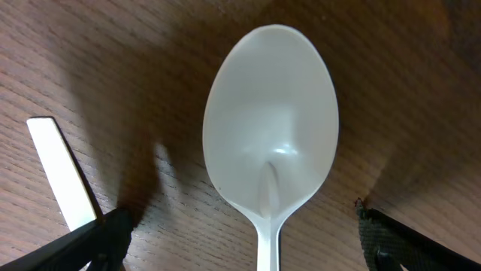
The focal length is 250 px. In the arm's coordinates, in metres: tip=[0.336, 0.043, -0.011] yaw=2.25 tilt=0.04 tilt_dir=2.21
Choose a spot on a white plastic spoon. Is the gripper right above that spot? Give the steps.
White plastic spoon: pixel (271, 117)
Where the gripper would land: (240, 218)
Offset right in the image ~ 0.008 m
Offset up in the image ~ 0.045 m
Image right, in the arm's axes = (cos(yaw), sin(yaw)) = (cos(2.25), sin(2.25)) = (-0.628, 0.778)
Image up, in the arm's axes = (-sin(yaw), cos(yaw)) = (-0.778, -0.628)
Move = offset right * image right + offset up * image up = 0.008 * (-0.628, 0.778) + 0.045 * (-0.778, -0.628) = (-0.040, -0.022) m
New position = tip + move = (0.336, 0.043) + (-0.040, -0.022) = (0.296, 0.021) m
Length of the move = sqrt((-0.040)**2 + (-0.022)**2) = 0.046 m
Lined up (within 0.02 m)? 0.046 >= 0.02, so no
